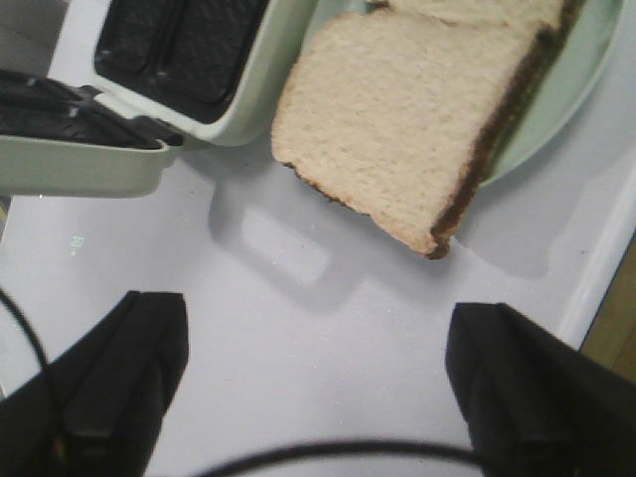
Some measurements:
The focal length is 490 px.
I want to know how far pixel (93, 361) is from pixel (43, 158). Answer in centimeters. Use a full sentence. The straight-line distance between pixel (93, 361) and pixel (43, 158) is 18.9 cm.
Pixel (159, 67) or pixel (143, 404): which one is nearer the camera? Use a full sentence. Comparing pixel (159, 67) and pixel (143, 404), the smaller distance from the camera belongs to pixel (143, 404).
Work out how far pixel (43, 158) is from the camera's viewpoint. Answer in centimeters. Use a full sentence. Pixel (43, 158) lies at roughly 23.6 cm from the camera.
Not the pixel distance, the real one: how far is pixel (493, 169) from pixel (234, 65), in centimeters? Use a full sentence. From pixel (493, 169) to pixel (234, 65) it is 16.4 cm.
